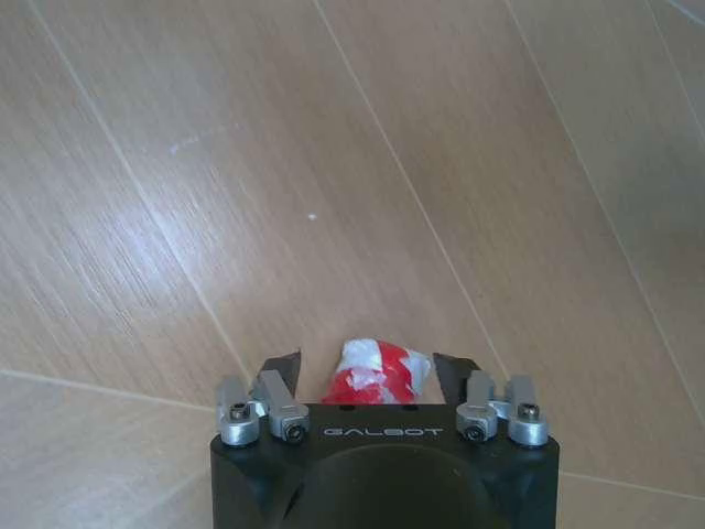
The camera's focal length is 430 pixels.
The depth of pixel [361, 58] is 26 centimeters.
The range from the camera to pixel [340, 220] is 26 centimeters.
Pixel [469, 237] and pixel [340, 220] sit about 9 centimeters from each other.
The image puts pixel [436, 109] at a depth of 28 centimeters.
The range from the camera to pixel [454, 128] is 28 centimeters.
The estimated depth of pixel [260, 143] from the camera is 24 centimeters.
